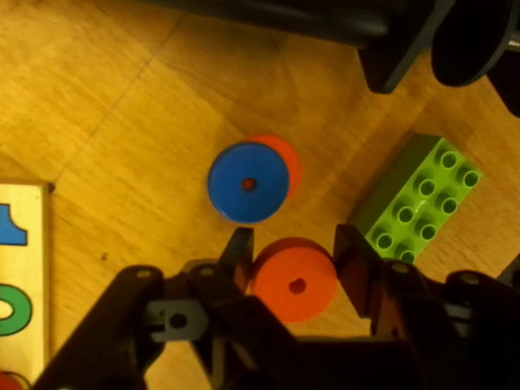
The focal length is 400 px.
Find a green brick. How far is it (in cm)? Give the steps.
Location: (414, 205)
Endpoints: (385, 174), (444, 223)
Apparent span = √((444 - 385)² + (223 - 174)²) = 77 px
True span ≈ 3.6 cm
Distance = focal length × true span / apparent span = 400 × 3.6 / 77 = 18.7 cm
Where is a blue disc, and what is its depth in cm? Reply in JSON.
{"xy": [246, 181], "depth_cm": 17.6}
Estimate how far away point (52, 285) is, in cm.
19.5
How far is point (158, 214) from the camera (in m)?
0.193
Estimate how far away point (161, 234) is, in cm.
19.6
